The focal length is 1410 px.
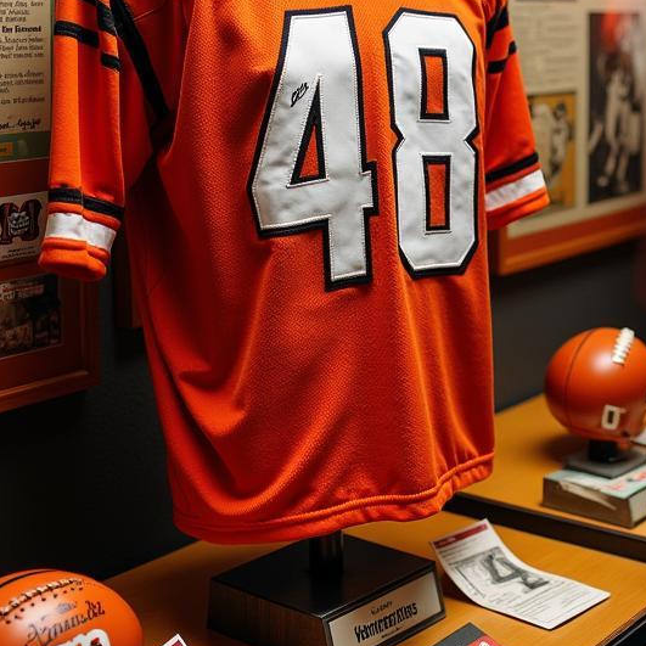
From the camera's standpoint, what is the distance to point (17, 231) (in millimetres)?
1591

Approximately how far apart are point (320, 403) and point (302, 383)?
0.03 m

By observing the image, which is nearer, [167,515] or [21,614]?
[21,614]

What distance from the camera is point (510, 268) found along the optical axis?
242 centimetres

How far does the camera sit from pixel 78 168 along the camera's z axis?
4.44 feet

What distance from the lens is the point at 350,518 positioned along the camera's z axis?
1.52 meters

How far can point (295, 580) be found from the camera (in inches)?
64.6

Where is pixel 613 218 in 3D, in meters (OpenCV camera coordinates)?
(0.54, -0.19, 2.59)

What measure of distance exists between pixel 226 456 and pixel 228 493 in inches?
1.7

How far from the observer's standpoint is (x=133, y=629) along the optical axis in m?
1.27

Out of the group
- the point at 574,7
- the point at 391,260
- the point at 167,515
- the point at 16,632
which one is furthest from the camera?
the point at 574,7

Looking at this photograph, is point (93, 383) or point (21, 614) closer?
point (21, 614)

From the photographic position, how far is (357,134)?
4.83 feet

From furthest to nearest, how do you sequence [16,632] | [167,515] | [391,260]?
[167,515], [391,260], [16,632]

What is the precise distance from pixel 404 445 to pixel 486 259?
24 cm

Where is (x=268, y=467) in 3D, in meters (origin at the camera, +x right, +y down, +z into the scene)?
(-0.06, 0.15, 1.48)

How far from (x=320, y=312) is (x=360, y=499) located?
21 cm

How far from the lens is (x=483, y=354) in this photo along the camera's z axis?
1.66 m

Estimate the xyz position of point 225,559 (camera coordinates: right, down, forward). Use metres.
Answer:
(-0.12, 0.30, 1.87)

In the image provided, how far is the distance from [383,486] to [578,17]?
1.24 m

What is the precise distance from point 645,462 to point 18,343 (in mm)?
982

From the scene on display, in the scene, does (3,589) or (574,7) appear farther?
(574,7)

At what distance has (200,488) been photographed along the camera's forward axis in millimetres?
1494
